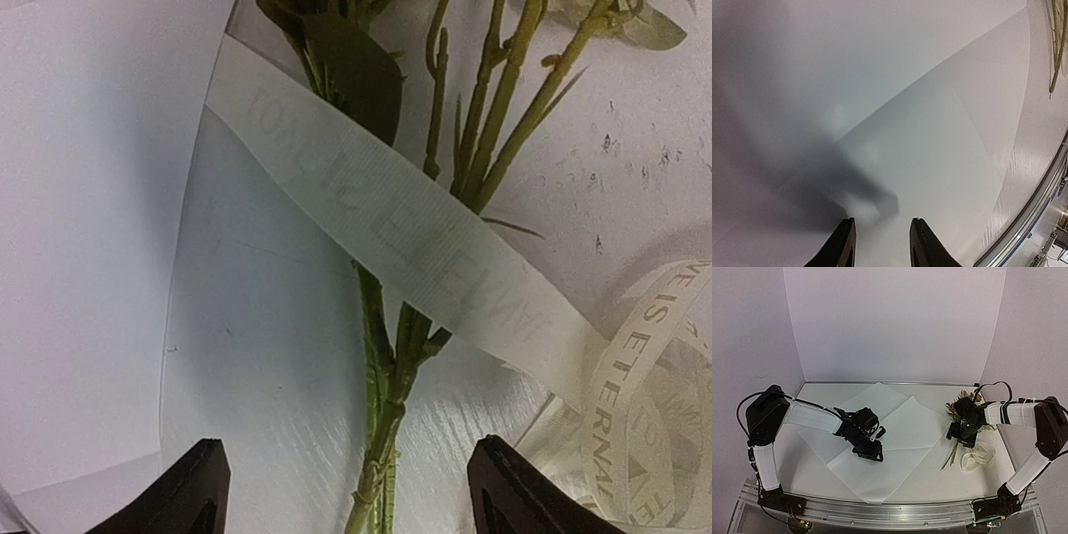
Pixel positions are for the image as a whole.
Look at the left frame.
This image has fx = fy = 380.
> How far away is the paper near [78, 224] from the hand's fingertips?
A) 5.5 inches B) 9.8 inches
A)
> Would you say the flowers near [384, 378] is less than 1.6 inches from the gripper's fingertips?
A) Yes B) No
A)
